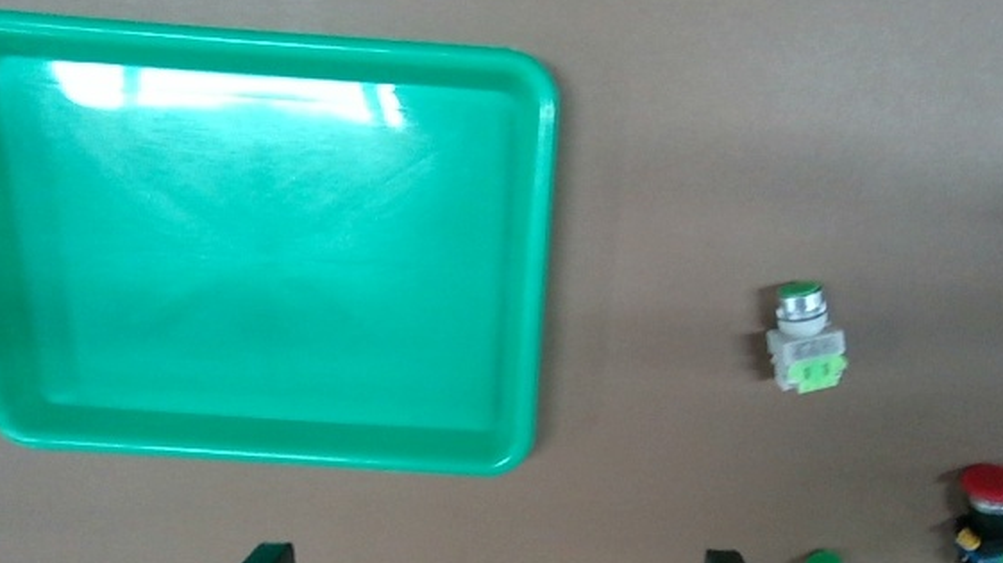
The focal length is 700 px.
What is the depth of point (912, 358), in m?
0.45
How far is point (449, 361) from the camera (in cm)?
44.0
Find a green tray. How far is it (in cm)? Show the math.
Position in the image: (254, 247)
Endpoints: (233, 458), (263, 34)
Apparent size = √((263 − 233)² + (458 − 34)²) = 425 px
Actual size ≈ 25.0 cm
Distance from the camera = focal length × actual size / apparent size = 700 × 25.0 / 425 = 41.2 cm
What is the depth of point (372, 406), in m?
0.45
